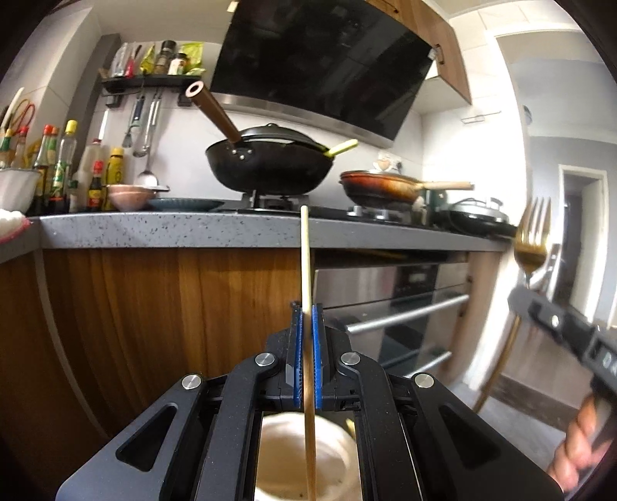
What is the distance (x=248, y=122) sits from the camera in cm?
81.7

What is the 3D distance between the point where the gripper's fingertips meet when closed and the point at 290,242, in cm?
21.6

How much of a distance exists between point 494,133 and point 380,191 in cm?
81.2

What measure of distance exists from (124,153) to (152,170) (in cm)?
13.4

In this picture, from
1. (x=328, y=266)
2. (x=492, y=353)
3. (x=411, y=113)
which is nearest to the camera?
(x=328, y=266)

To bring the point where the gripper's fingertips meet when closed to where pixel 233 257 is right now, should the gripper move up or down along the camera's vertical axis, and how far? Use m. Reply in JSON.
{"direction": "up", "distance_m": 0.031}

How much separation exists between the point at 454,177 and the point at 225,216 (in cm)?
126.1

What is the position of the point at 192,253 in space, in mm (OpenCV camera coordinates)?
(-161, -2, 301)

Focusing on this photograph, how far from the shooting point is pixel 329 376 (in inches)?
2.86

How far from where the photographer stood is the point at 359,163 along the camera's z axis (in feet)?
3.529

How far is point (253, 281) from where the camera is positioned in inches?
13.87

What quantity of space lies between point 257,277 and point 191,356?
17.2 centimetres

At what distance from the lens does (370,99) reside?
856mm

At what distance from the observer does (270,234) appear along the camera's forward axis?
0.322 metres

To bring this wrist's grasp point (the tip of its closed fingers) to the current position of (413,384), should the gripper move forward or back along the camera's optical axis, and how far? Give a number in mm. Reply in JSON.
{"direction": "back", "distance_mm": 68}

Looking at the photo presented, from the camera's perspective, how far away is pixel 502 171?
0.810 metres

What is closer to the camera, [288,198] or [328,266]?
[328,266]

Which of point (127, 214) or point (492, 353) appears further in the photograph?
point (492, 353)

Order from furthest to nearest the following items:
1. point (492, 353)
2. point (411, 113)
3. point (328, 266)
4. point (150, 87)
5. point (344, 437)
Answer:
point (411, 113) → point (492, 353) → point (150, 87) → point (328, 266) → point (344, 437)

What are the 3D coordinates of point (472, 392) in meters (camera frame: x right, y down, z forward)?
(0.875, 0.735, 0.879)

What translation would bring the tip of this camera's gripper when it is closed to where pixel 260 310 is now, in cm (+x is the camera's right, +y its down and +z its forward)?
(-7.7, 5.4, 23.5)

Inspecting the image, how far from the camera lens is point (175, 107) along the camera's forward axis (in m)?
0.656

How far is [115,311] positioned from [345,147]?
0.570 m

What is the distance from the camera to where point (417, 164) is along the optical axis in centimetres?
125.7

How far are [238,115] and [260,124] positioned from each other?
0.328ft

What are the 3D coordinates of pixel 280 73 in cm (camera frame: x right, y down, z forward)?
(-10.2, -66.7, 68.0)

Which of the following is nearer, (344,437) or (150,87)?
(344,437)
